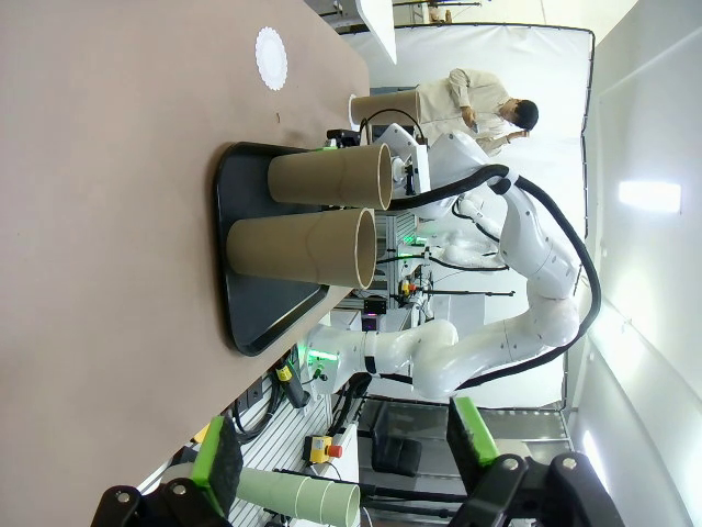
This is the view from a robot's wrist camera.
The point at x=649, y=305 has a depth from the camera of 2.3 meters.
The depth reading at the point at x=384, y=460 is 2.7 meters.
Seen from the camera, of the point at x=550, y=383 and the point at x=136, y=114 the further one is the point at x=550, y=383.
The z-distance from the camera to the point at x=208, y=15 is 0.4 meters.
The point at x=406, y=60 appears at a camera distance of 2.9 meters.
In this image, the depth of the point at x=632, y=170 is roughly 2.6 meters.
